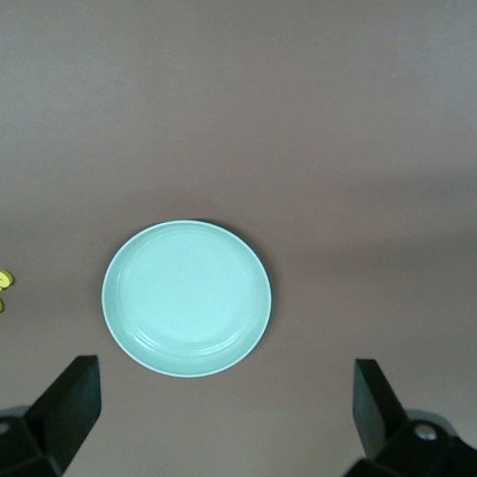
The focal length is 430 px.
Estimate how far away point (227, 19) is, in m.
0.465
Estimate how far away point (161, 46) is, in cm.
46.9
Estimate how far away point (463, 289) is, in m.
0.541
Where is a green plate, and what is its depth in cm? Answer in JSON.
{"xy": [187, 297], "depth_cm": 53.1}
